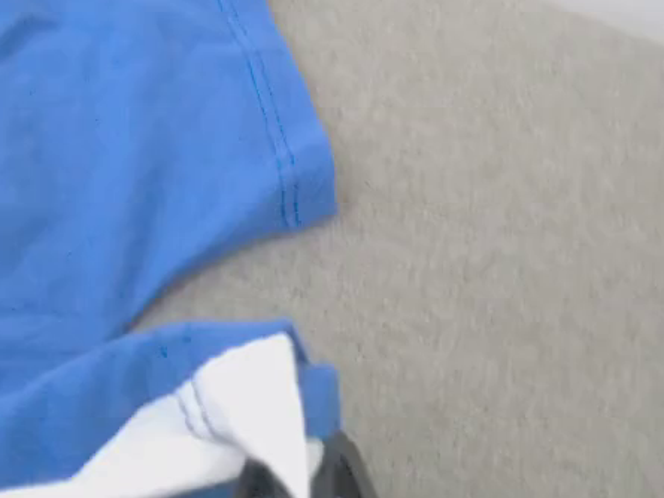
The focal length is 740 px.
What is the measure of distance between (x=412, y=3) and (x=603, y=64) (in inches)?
3.50

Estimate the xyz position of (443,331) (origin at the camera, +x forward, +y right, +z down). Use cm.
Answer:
(25.0, 3.7, 2.8)

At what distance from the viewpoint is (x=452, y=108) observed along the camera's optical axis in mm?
310

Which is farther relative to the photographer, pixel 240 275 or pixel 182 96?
pixel 182 96

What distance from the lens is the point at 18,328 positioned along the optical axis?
22.4 cm

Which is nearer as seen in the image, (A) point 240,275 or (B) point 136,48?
(A) point 240,275

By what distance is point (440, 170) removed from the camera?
0.947 ft

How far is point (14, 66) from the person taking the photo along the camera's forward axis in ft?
0.911

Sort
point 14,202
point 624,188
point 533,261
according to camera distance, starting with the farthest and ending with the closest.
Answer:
1. point 624,188
2. point 533,261
3. point 14,202

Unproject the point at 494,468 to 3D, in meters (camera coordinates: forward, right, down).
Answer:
(0.228, 0.051, 0.070)

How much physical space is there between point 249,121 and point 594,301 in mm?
141

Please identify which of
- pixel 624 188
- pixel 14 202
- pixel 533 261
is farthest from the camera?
pixel 624 188

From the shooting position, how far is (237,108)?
0.282 m

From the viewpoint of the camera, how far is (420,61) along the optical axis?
0.323 metres

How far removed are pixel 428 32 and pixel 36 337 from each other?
212 mm

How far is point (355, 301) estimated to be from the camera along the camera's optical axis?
25.1cm

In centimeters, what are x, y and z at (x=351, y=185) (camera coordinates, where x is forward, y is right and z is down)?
(27.7, 0.6, -2.3)

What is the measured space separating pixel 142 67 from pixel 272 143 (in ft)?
0.191

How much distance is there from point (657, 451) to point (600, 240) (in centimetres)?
8.2

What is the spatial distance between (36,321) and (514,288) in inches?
6.38

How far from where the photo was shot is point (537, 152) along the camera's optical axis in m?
0.303

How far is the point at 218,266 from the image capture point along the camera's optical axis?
25.1 cm
